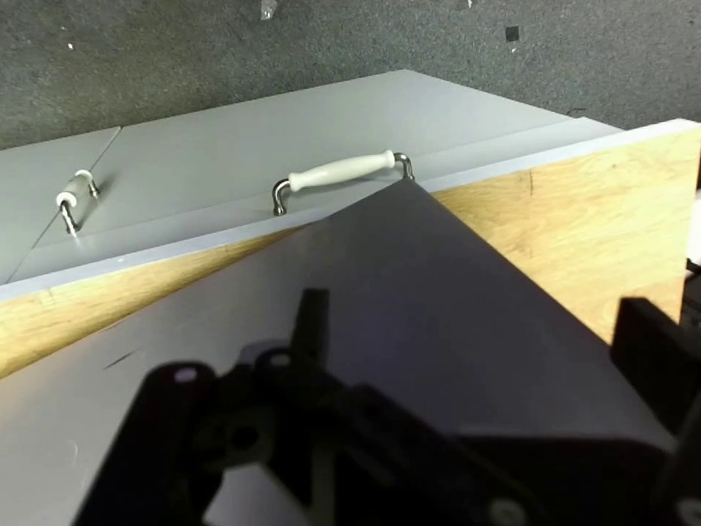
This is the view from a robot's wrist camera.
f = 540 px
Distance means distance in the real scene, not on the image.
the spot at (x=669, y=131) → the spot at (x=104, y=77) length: 988 millimeters
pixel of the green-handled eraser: not found
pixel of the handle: (x=342, y=172)
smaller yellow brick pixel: not in the image
